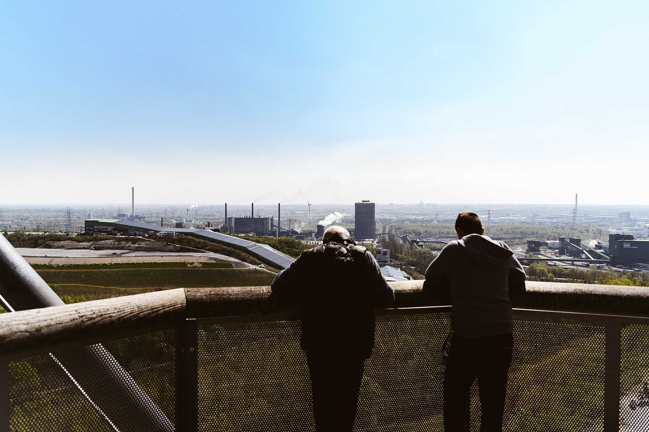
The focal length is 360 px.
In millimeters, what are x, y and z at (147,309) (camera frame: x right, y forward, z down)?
(-947, 1924, 503)

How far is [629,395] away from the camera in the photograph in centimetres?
248

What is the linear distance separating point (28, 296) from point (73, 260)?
26734 mm

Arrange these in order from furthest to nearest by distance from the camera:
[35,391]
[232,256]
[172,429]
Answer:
[232,256] > [172,429] > [35,391]

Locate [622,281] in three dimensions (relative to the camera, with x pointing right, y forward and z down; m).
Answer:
(5.58, 6.71, 1.22)

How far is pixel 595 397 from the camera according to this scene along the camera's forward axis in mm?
2504

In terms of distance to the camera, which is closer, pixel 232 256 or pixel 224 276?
pixel 224 276

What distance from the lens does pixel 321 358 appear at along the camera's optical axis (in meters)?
2.12

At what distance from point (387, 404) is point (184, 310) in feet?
4.93

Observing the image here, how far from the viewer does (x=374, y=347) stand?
2406mm

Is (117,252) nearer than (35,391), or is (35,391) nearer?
(35,391)

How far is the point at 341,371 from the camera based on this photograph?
2107 mm

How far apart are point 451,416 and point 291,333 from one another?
1.20 metres

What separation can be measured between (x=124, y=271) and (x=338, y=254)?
22.2 m

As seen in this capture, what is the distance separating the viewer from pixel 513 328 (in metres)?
2.52

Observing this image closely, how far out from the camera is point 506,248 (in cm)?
235

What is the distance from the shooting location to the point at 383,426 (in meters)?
2.47

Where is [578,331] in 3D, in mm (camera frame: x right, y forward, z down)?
(1737, 2455, 789)

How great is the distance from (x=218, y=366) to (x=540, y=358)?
7.11ft

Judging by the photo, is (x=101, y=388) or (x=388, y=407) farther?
(x=388, y=407)

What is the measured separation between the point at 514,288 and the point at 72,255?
31.0m

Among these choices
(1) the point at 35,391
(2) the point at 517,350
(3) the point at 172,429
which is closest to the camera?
(1) the point at 35,391

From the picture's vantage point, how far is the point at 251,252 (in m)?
28.1
